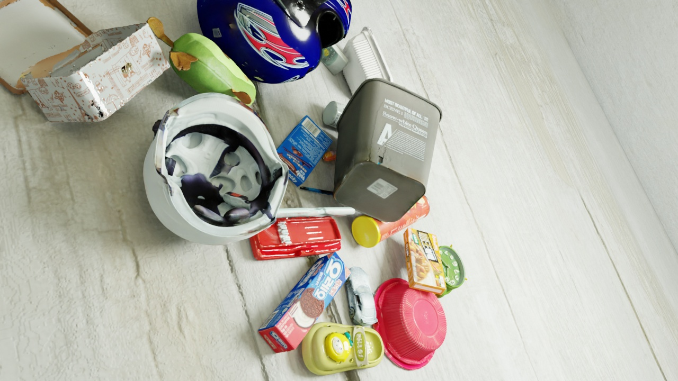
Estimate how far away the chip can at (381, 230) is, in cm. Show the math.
Opposite edges: (352, 234), (429, 211)
Physical span parallel to the image plane ~ 18.2 cm
Apparent span = sqrt((429 - 352)**2 + (234 - 211)**2) = 80 px
Focal length ~ 490 px
Depth = focal length * physical span / apparent span = 490 * 18.2 / 80 = 111.5 cm
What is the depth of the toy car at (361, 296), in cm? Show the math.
Opposite edges: (356, 266), (365, 326)
Physical span parallel to the image plane ~ 12.1 cm
Apparent span = sqrt((365 - 356)**2 + (326 - 266)**2) = 61 px
Depth = focal length * physical span / apparent span = 490 * 12.1 / 61 = 97.2 cm
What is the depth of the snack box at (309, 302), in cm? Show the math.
Opposite edges: (340, 258), (271, 348)
Physical span parallel to the image plane ~ 20.5 cm
Apparent span = sqrt((340 - 271)**2 + (348 - 258)**2) = 113 px
Depth = focal length * physical span / apparent span = 490 * 20.5 / 113 = 88.9 cm
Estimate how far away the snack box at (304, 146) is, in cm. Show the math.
Opposite edges: (327, 134), (289, 179)
Physical span parallel to the image plane ~ 12.5 cm
Apparent span = sqrt((327 - 289)**2 + (179 - 134)**2) = 59 px
Depth = focal length * physical span / apparent span = 490 * 12.5 / 59 = 103.8 cm
